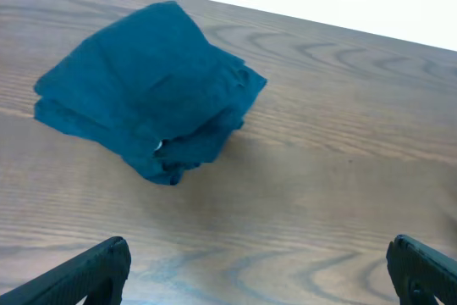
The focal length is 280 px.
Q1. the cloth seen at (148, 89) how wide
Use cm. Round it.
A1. It's about 25 centimetres across.

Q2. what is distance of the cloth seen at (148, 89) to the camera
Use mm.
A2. Maybe 407 millimetres.

